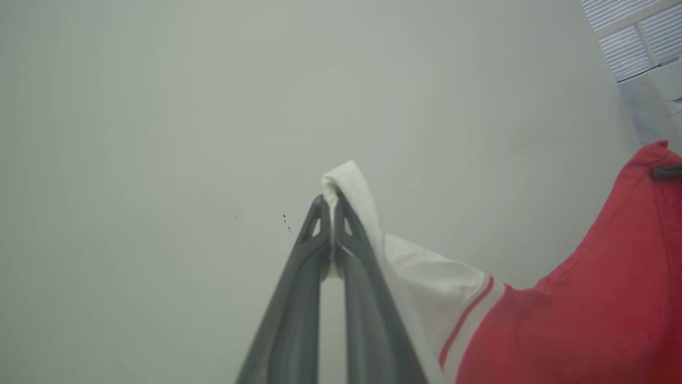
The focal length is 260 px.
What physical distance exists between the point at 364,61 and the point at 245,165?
277 millimetres

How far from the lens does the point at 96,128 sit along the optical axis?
376 millimetres

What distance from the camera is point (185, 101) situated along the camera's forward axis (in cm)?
40.4

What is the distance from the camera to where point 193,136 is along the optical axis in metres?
0.400

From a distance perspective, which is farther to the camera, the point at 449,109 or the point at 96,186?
the point at 449,109

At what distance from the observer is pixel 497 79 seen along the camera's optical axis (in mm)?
526

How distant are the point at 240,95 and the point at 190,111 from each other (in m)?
0.080

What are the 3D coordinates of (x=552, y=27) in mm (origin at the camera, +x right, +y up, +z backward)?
(474, 350, -557)

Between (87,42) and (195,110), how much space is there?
208 mm

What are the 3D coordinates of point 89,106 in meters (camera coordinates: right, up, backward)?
(-0.385, 0.118, -0.379)

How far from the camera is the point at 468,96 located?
0.513 meters

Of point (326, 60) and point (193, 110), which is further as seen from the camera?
point (326, 60)

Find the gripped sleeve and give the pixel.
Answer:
(426,271)

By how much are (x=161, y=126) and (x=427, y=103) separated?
17.98 inches

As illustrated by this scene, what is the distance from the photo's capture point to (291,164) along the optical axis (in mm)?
434

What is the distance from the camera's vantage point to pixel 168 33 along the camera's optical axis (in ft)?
1.345

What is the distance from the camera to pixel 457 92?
50.7 cm

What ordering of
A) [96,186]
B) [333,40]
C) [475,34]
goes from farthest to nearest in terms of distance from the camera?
[475,34] → [333,40] → [96,186]
